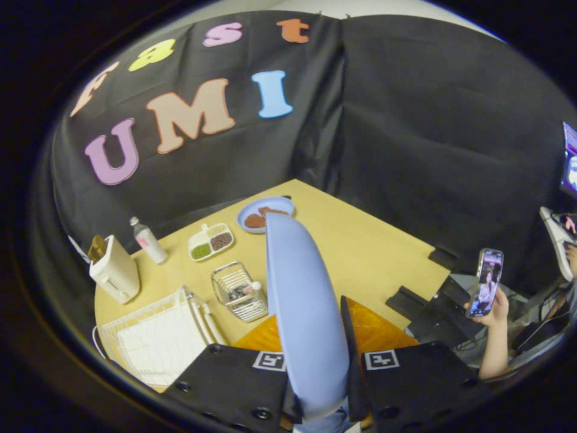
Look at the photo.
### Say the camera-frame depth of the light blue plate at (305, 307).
Approximately 79 mm.

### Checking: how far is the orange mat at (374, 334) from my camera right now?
Close to 77 mm.

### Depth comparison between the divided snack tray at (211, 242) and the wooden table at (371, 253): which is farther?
The divided snack tray is deeper.

